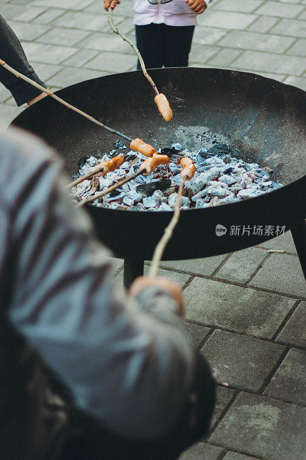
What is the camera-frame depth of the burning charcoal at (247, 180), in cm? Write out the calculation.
Edge pixels: (248, 171), (248, 188)
Actual size across the line of sight ~ 6.5 cm
Size in the image = 188 - 171 = 17 px
Focal length ~ 540 px
Distance from the camera = focal length * actual size / size in the image = 540 * 6.5 / 17 = 206.5 cm
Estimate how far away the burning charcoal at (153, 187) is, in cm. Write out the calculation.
Edge pixels: (136, 191), (171, 181)
Actual size across the line of sight ~ 14.3 cm
Size in the image = sqrt((171 - 136)**2 + (191 - 181)**2) = 36 px
Distance from the camera = focal length * actual size / size in the image = 540 * 14.3 / 36 = 214.5 cm
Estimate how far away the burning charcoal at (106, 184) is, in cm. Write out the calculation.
Edge pixels: (99, 184), (113, 184)
Actual size across the line of sight ~ 5.8 cm
Size in the image = 113 - 99 = 14 px
Distance from the camera = focal length * actual size / size in the image = 540 * 5.8 / 14 = 223.7 cm
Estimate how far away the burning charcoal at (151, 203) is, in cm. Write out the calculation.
Edge pixels: (142, 203), (157, 203)
Actual size across the line of sight ~ 5.6 cm
Size in the image = 157 - 142 = 15 px
Distance from the camera = focal length * actual size / size in the image = 540 * 5.6 / 15 = 201.6 cm
